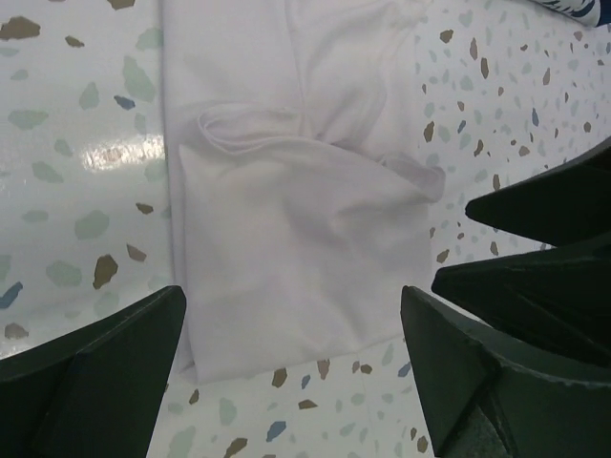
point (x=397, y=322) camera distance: 34.1 cm.
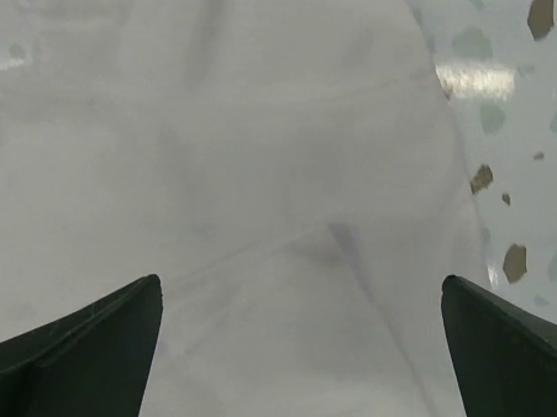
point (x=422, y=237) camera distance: 24.3 cm.
